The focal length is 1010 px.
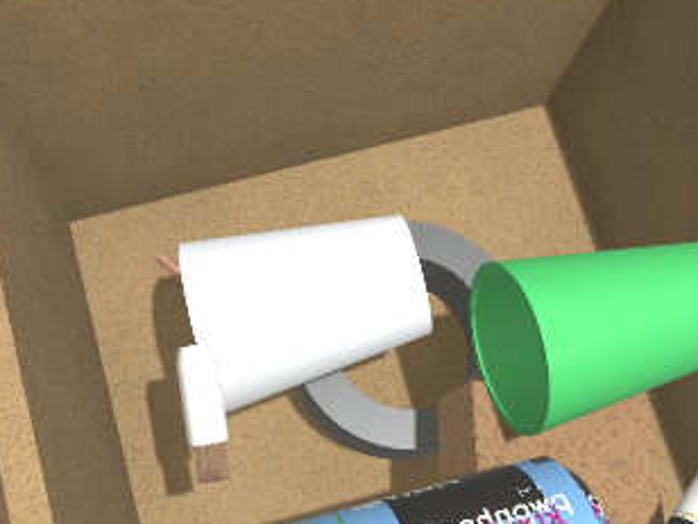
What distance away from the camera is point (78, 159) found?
0.475 meters

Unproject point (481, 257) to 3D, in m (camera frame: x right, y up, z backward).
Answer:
(0.066, 0.002, -0.504)

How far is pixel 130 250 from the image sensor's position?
0.542 m

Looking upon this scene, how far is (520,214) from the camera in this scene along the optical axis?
564mm

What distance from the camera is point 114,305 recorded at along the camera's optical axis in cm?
53.3

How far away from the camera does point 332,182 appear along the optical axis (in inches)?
22.11

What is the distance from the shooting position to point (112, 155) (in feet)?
1.578

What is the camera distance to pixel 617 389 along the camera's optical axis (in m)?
0.376

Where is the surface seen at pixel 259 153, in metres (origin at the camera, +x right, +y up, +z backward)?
(-0.047, 0.057, -0.530)

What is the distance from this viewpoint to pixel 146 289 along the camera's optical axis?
1.760 ft

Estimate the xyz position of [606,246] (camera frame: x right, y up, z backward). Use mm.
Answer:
(139, 8, -555)

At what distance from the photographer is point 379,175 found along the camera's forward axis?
56.5 centimetres
